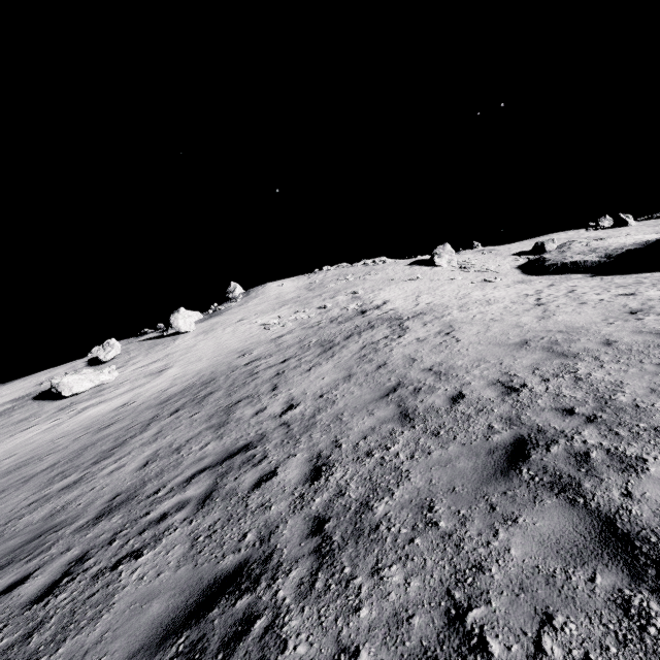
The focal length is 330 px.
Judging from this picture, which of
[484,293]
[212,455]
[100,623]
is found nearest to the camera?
[100,623]

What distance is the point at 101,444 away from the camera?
464 inches

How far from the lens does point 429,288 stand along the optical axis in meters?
33.2

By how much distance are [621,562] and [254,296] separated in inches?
2035

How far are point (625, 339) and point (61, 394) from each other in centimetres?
2763

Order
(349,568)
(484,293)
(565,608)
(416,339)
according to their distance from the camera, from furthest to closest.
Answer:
(484,293) > (416,339) > (349,568) > (565,608)

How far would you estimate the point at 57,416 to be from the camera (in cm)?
1806

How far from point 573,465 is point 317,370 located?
9.26 meters

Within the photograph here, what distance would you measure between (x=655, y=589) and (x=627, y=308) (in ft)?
38.6

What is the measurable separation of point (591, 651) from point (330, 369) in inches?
400

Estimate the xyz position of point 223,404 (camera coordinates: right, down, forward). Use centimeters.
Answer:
(-382, 268, 1181)

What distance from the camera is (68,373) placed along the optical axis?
21453 mm

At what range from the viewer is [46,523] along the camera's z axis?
24.2 feet

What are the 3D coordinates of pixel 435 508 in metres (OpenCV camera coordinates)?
(1.24, 2.11, 3.88)

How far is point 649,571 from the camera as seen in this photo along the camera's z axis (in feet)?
8.09

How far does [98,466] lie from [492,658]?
440 inches

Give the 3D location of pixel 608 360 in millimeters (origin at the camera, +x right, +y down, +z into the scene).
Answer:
(5676, 619, 6715)

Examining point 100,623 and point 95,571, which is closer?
point 100,623

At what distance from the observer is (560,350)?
8.05 metres

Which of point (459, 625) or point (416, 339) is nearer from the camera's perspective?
point (459, 625)

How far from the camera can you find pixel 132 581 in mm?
4406

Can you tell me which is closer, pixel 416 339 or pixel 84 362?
pixel 416 339

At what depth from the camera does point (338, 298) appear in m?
35.5
